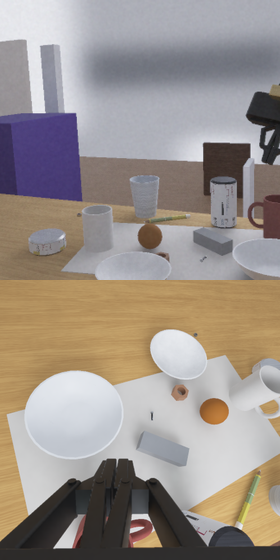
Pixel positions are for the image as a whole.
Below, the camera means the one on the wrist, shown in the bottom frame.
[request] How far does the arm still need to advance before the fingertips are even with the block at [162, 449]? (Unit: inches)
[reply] 7.2 inches from the fingertips.
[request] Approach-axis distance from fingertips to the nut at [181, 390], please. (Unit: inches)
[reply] About 11.0 inches, forward only.
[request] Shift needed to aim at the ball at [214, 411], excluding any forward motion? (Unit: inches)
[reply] Shift 6.9 inches right and 0.4 inches up.
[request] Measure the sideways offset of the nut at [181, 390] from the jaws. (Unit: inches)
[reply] Maybe 5.0 inches right.
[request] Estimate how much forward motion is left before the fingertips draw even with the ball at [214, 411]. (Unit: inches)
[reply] I'd say 8.6 inches.
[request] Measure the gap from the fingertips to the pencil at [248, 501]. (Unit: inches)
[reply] Close to 13.4 inches.
